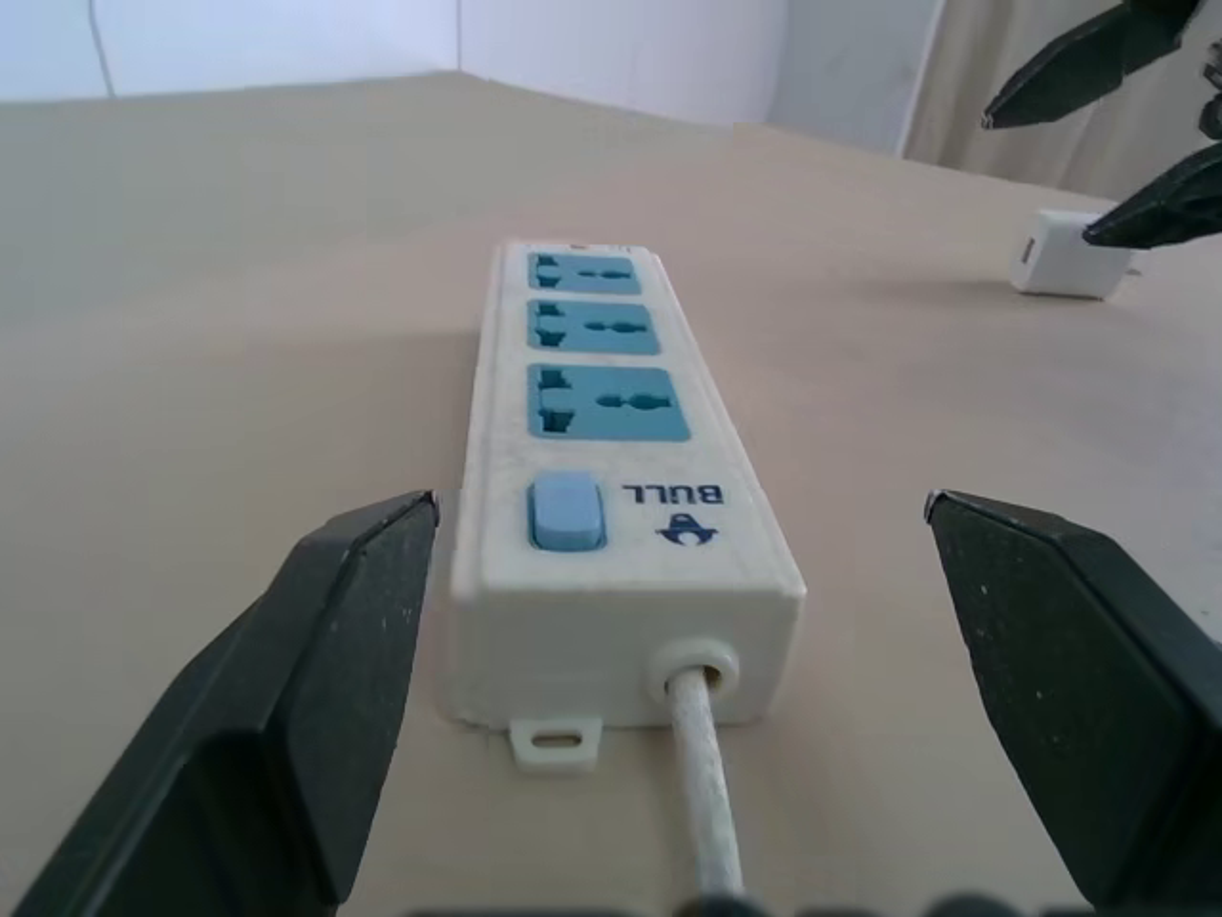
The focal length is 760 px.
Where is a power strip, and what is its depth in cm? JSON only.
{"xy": [619, 478], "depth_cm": 14.0}
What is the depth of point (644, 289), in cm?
22.5
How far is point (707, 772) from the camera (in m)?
0.114
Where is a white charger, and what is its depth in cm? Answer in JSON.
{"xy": [1074, 258], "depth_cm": 35.2}
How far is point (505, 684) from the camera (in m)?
0.125
